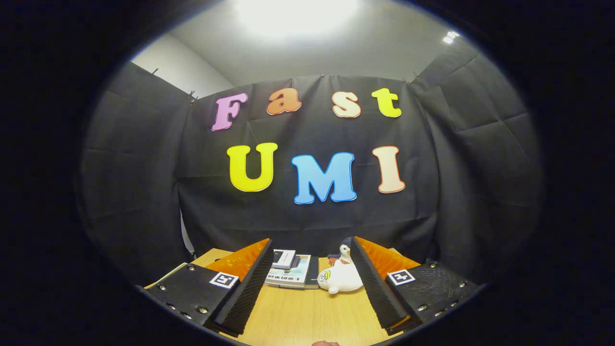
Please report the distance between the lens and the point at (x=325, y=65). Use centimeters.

Depth: 179.4 cm.

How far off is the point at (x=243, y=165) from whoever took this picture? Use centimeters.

Roughly 90.1 cm from the viewpoint.

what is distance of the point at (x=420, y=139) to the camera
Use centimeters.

Estimated at 82.1 cm.

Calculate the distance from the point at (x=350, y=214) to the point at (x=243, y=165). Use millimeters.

It comes to 715 mm.

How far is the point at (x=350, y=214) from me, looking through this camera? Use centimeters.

85.9 cm from the camera.

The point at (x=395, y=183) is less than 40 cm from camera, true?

No.

